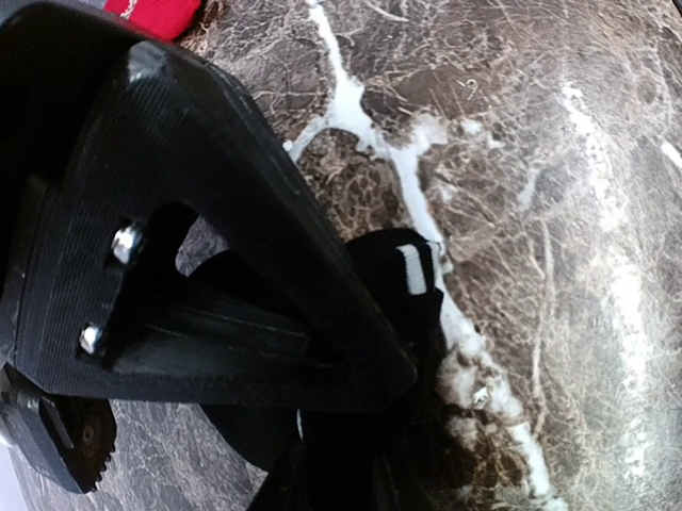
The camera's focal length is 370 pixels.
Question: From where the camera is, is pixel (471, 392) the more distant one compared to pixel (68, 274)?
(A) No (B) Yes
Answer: (B)

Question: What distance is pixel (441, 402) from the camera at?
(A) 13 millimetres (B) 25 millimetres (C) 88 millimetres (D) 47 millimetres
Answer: (C)

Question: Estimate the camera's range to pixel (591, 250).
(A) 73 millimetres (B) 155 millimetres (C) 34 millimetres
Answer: (A)

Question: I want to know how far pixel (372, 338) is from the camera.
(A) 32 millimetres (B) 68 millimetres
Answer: (B)

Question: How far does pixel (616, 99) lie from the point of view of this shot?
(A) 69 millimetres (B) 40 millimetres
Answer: (A)

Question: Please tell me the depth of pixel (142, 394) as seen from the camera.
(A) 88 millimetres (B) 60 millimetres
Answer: (B)

